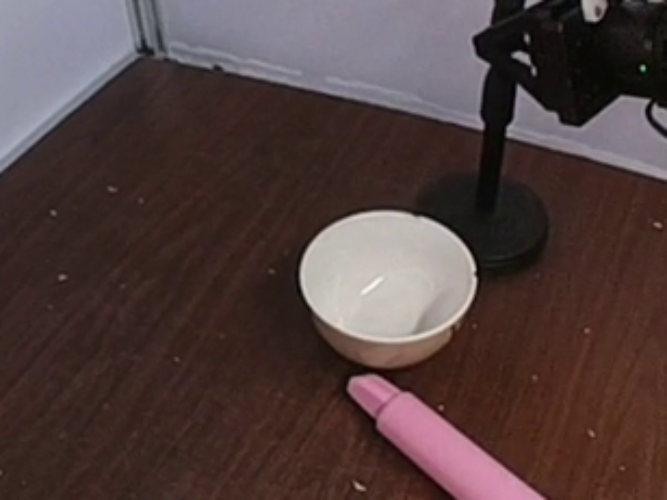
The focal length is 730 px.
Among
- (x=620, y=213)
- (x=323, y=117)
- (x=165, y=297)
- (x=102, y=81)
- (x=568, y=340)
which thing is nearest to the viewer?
(x=568, y=340)

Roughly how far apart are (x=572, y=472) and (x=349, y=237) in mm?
222

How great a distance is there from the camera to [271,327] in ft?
1.735

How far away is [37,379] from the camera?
0.495 meters

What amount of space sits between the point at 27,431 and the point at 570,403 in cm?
37.2

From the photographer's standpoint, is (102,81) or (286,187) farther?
(102,81)

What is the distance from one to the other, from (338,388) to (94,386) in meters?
0.172

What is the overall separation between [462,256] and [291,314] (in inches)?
5.31

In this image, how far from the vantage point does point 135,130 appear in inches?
28.17

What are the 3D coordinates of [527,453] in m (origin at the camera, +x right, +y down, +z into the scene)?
(0.125, 0.130, 0.447)

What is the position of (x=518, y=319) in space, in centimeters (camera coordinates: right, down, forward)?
(13.7, 5.1, 52.7)

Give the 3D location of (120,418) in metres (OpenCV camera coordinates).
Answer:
(-0.143, 0.116, 0.472)

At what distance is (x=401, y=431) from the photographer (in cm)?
43.7

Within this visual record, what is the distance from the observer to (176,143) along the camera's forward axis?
0.694 m

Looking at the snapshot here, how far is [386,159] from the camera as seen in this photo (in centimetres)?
66.6

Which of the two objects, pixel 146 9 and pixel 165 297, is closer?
pixel 165 297

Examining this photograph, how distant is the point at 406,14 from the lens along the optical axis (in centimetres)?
72.2

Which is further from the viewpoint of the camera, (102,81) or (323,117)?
(102,81)

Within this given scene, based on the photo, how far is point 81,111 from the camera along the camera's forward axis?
29.47 inches

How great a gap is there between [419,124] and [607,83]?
327 mm

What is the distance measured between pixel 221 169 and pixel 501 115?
0.274 metres

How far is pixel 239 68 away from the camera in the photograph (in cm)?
85.5

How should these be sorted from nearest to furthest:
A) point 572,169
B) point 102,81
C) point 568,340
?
point 568,340, point 572,169, point 102,81
